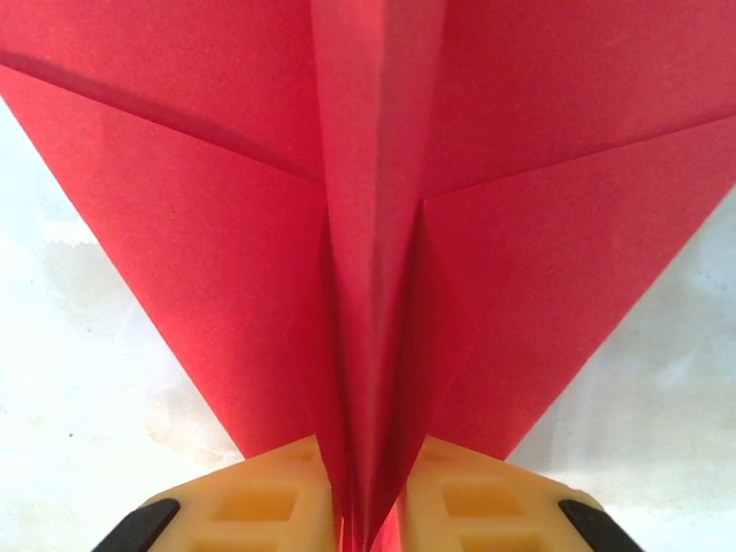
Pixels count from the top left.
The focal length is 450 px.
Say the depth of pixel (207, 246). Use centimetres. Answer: Its depth is about 7.7 centimetres.
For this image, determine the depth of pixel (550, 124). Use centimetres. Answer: Roughly 7.3 centimetres from the viewpoint.
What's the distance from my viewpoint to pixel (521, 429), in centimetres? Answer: 8.7 centimetres or so.
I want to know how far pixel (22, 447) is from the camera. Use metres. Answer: The depth is 0.092 metres.
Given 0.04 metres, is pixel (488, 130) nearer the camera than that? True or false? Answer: False.
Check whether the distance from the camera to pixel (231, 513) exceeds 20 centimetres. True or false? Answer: False.
